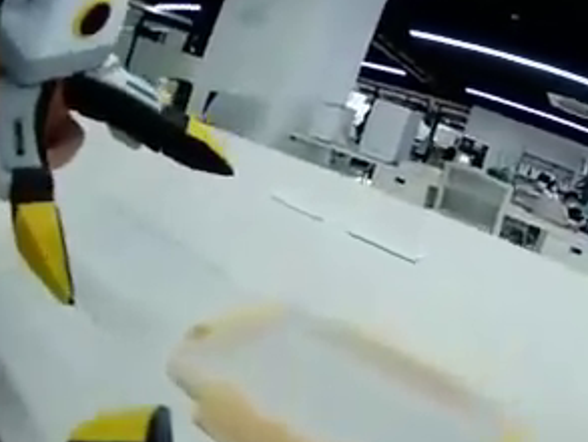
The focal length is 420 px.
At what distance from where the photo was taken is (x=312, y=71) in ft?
11.06

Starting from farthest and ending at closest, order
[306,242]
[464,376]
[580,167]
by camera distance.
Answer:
[580,167] → [306,242] → [464,376]

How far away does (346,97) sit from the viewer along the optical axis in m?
3.83

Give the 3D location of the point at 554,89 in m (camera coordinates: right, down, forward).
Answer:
(3.021, -1.637, 4.191)

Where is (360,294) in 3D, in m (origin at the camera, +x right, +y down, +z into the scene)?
(0.070, 0.078, 0.444)

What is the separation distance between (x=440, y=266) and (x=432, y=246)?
0.392 feet

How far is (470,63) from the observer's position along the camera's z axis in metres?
4.56

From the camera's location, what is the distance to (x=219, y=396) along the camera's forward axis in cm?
21.6

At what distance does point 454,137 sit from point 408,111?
95.79 inches

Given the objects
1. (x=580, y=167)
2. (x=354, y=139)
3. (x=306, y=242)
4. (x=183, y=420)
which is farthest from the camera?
(x=580, y=167)

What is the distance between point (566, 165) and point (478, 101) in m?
1.37

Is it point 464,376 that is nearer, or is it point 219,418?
point 219,418

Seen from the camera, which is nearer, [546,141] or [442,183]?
[442,183]

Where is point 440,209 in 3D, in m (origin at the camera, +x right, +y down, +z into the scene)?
(0.887, -0.070, 2.471)

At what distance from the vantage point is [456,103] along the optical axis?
4.79m

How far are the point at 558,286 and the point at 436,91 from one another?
461.8 cm

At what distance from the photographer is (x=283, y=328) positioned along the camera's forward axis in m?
0.33

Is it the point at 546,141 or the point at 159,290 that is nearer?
the point at 159,290

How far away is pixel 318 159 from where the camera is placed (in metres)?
3.21

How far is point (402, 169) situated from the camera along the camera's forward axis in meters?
2.76

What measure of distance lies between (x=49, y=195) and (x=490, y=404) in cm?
32.2

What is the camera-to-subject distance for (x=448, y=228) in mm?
989

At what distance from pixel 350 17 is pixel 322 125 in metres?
1.17
